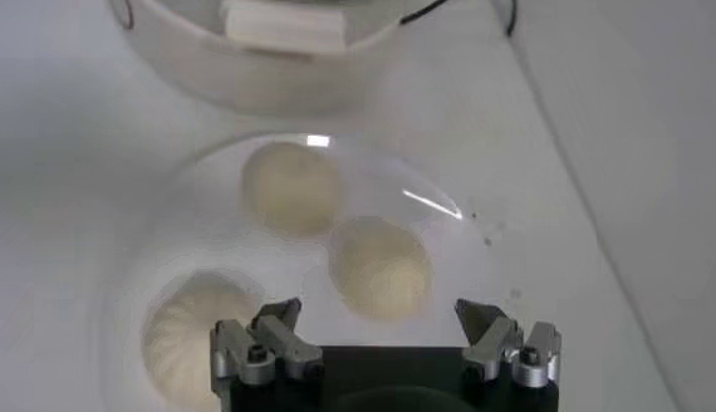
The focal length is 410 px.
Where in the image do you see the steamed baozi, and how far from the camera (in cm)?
(379,266), 35.8 cm

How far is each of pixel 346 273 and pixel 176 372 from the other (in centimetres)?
14.5

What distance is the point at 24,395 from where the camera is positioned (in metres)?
0.262

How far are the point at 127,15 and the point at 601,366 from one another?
0.558m

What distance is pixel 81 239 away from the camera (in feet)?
1.013

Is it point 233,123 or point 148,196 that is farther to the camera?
point 233,123

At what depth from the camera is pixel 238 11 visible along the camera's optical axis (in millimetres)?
254

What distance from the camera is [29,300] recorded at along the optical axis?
0.284 m

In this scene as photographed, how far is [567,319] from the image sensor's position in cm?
38.7

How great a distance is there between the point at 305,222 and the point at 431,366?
0.216m

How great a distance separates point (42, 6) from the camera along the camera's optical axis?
0.382 metres

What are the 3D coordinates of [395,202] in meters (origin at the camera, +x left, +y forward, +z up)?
(-0.034, 0.379, 0.003)

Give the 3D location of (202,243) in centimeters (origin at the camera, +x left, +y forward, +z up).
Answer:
(12.0, 31.8, -2.9)

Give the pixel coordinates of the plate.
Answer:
(224,165)

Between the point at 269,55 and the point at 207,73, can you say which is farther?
the point at 207,73

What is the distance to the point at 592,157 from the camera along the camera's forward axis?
465 millimetres

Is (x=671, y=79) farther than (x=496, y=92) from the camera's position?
No

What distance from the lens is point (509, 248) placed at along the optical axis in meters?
0.404

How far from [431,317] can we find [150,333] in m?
0.218
